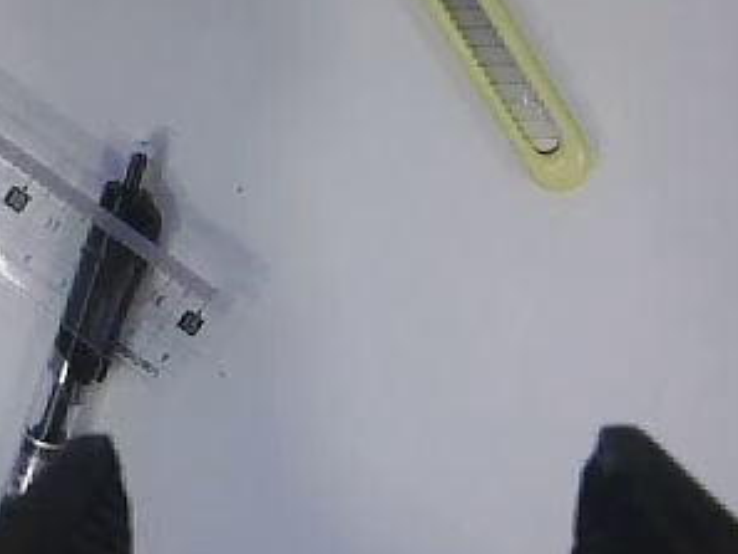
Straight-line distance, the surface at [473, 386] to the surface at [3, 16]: 0.14m.
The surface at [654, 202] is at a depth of 0.29m.
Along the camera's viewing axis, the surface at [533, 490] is 0.31m out.
